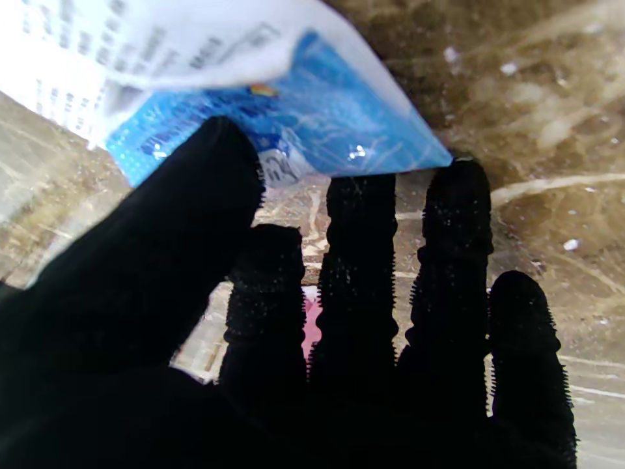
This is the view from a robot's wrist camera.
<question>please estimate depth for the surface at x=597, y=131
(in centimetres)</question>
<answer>approximately 7.8 centimetres</answer>
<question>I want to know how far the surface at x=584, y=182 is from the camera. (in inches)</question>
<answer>approximately 3.5 inches</answer>
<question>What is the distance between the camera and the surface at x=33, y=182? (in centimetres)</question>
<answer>approximately 22.6 centimetres</answer>
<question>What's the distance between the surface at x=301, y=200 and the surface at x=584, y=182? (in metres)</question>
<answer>approximately 0.093 metres</answer>
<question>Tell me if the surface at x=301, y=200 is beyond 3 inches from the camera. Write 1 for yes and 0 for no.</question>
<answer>1</answer>
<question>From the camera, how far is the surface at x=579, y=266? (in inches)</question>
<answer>approximately 4.5 inches</answer>
